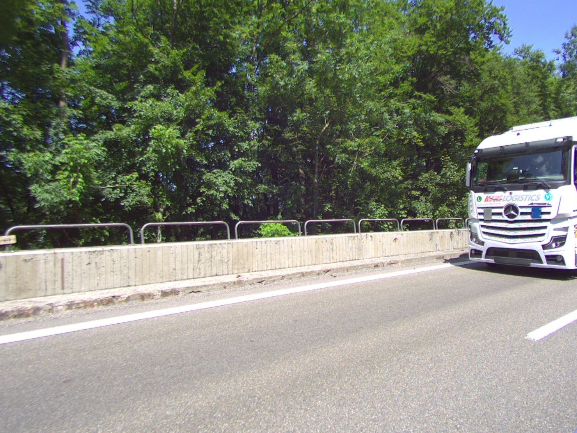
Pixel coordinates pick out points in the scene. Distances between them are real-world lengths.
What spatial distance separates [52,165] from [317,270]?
9645 mm

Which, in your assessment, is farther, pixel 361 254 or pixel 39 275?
pixel 361 254

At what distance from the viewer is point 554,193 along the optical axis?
858 centimetres

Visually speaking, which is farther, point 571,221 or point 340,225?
point 340,225

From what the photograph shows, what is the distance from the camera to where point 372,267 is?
991 centimetres

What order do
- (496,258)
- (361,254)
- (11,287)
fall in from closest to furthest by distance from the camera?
(11,287), (496,258), (361,254)

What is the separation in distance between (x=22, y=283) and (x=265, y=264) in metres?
4.54

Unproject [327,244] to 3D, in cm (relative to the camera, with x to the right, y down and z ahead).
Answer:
(102, 71, 1009)

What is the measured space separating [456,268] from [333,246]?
3182 millimetres

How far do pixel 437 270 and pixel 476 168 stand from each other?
9.84ft

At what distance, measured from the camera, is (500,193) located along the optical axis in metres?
9.51

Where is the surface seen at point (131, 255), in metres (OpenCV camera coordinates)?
(-2.85, 0.68, 7.13)

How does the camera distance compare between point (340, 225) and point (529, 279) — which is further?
point (340, 225)

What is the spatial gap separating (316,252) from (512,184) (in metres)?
5.06

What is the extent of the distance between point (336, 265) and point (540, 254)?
4.73 meters

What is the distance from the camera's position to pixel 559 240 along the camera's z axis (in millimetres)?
8489

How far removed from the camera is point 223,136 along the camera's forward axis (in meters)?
15.6

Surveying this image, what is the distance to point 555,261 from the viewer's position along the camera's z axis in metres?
8.59

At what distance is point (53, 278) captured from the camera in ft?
20.9

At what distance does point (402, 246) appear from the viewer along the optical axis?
475 inches

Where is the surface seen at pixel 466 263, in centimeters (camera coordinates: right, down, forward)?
(506, 128, 1087)

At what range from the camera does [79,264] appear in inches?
260

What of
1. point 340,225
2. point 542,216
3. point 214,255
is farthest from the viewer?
point 340,225
